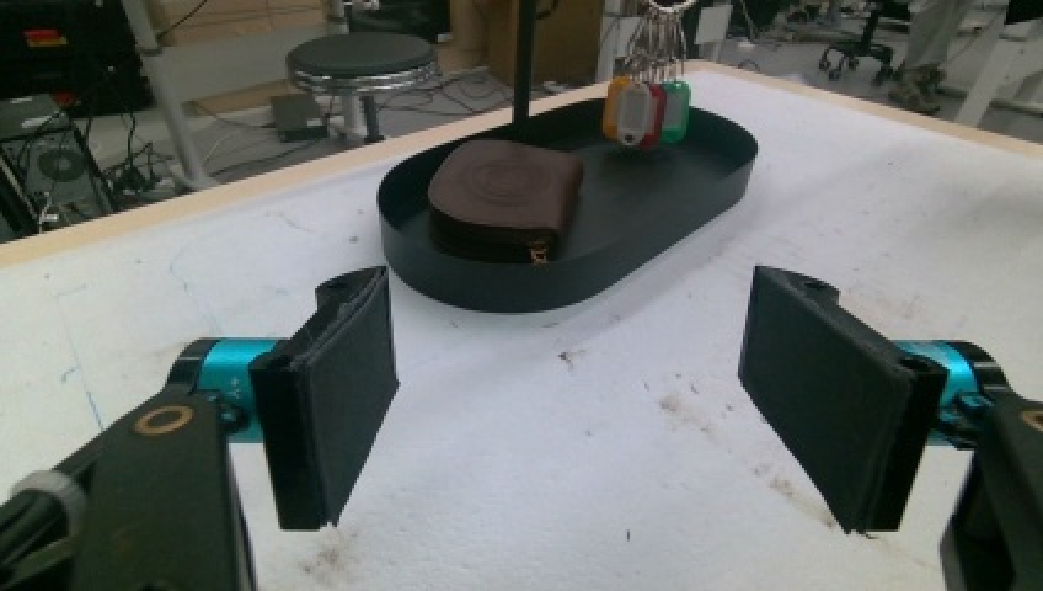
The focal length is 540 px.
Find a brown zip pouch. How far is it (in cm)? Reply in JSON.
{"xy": [505, 183], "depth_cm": 32.3}
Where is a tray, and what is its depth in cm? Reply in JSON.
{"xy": [660, 190], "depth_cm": 38.4}
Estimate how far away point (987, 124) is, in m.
2.284
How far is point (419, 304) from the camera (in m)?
0.278
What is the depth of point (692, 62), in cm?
67.1
